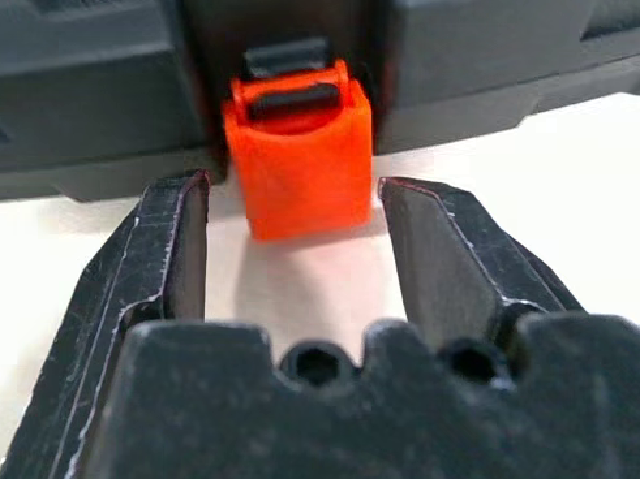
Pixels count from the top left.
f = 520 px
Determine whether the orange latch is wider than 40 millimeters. no
